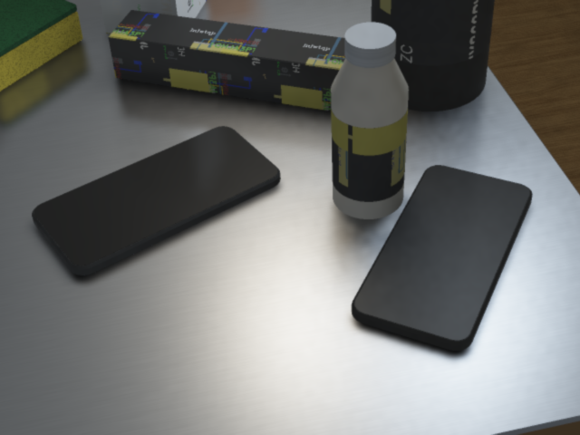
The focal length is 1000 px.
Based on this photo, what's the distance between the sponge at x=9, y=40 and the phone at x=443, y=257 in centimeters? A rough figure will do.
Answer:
About 39 centimetres.
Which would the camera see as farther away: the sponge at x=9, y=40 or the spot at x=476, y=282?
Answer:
The sponge at x=9, y=40.
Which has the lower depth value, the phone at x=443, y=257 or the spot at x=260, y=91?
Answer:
The phone at x=443, y=257.
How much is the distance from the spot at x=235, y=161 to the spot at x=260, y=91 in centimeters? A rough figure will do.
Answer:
About 9 centimetres.
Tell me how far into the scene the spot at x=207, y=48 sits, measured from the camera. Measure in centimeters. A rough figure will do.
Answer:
About 75 centimetres.
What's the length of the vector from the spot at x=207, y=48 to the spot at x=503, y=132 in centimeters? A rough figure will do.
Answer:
About 23 centimetres.
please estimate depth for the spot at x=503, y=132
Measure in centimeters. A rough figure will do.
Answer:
About 72 centimetres.
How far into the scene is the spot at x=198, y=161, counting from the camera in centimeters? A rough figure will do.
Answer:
About 70 centimetres.
